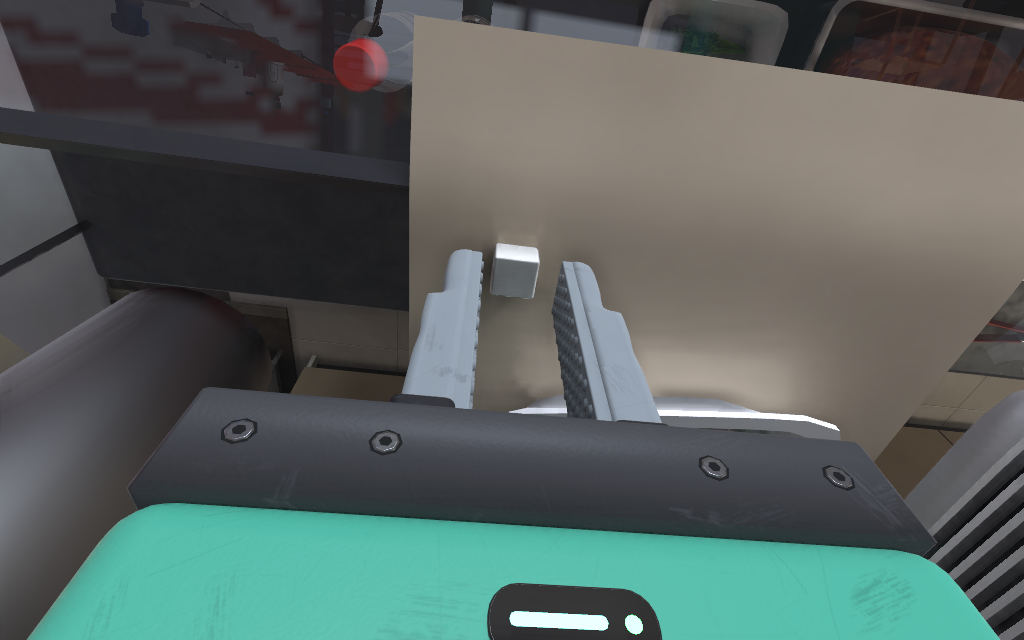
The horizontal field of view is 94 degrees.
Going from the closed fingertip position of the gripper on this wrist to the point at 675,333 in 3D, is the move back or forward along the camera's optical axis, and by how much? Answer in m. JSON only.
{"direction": "forward", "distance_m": 0.035}

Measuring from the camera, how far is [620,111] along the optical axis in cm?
15.6

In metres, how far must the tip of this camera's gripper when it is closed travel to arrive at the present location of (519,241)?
0.02

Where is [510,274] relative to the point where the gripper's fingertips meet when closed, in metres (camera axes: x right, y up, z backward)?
(-0.003, 0.003, -0.006)

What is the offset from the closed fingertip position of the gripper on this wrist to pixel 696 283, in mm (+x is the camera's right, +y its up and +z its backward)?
(69, 1, -22)

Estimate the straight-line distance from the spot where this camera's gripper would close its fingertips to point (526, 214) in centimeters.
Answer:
2.5

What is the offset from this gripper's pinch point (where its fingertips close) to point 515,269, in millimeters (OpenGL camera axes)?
(-1, 5, -5)

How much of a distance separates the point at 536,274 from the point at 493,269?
0.01 m

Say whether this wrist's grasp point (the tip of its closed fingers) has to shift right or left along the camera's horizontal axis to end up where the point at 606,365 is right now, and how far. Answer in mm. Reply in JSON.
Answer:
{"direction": "right", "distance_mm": 20}

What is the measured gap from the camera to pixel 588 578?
0.06 m

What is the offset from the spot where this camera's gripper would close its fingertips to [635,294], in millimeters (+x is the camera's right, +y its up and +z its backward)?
(46, -3, -24)

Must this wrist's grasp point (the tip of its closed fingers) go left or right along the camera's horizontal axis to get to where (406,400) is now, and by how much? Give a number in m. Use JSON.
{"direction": "left", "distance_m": 0.022}

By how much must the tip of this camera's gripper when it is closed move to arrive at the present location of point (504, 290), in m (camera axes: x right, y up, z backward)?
(-0.005, -0.002, -0.009)

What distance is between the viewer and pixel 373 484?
65 millimetres

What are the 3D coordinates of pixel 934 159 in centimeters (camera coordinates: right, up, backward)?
(14.6, 5.5, -16.6)

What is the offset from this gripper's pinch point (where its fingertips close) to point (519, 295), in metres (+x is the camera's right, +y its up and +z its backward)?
(0.000, -0.004, -0.011)

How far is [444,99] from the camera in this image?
0.15 meters

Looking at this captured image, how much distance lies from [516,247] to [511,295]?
0.02 metres

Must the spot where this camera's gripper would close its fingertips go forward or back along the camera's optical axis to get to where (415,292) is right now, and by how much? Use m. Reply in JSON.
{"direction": "forward", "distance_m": 0.023}
